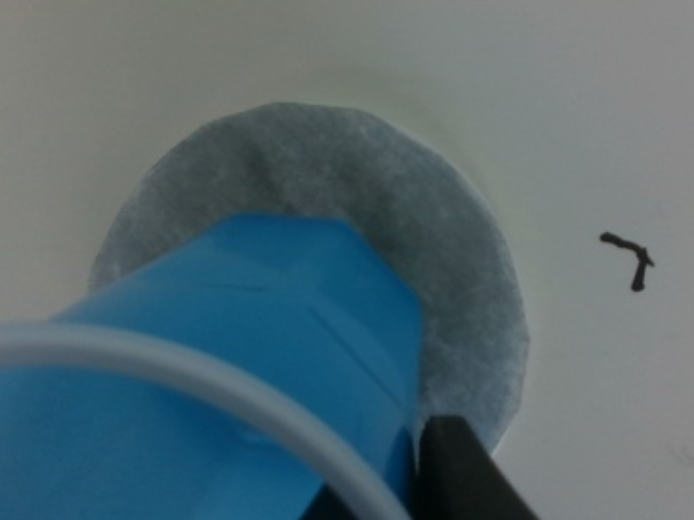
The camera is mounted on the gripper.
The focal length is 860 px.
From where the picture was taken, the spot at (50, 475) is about 15.6 cm away.
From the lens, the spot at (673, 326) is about 16.6 cm away.
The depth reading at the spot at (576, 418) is 17.3 cm.
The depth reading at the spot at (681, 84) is 16.2 cm.
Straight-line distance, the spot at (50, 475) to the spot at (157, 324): 3.2 cm.
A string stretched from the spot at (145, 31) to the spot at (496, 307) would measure 9.8 cm.
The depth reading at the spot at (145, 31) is 19.2 cm.
